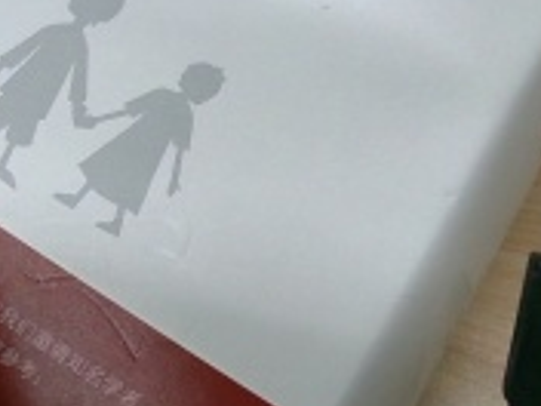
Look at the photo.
Say the depth of the spot at (290, 269).
About 10.4 cm
Distance of the spot at (192, 136) relative to the spot at (290, 269)?
About 2.7 cm
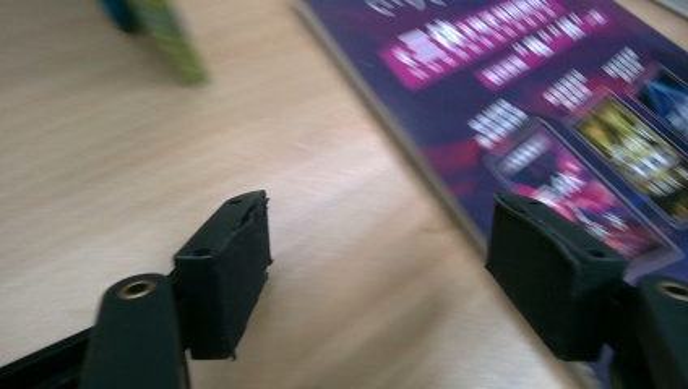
Say the depth of the magazine at (526, 98).
About 15.6 cm
Distance of the spot at (557, 101) relative to the magazine at (526, 98)?
About 1.5 cm
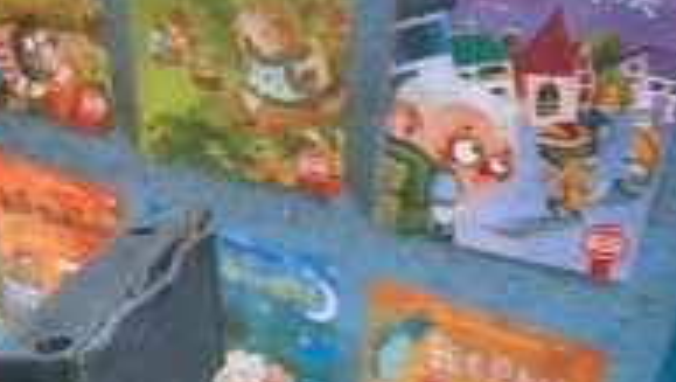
Say the depth of the back cover at (334, 106).
About 12.9 cm
Distance of the spot at (467, 327) relative to the back cover at (334, 106)?
About 4.5 cm
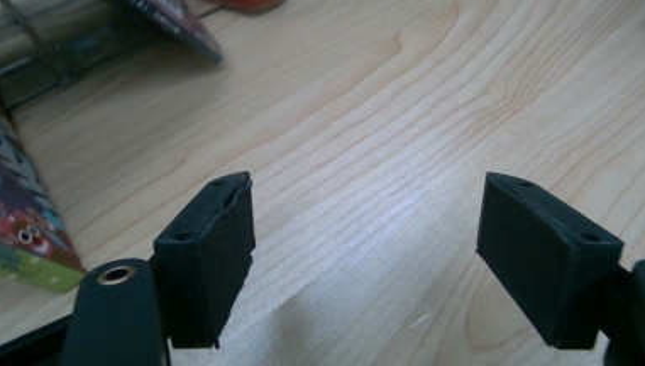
Say the depth of the spot at (290, 34).
About 21.9 cm
Distance of the spot at (398, 77) relative to the spot at (505, 90)?
About 5.1 cm
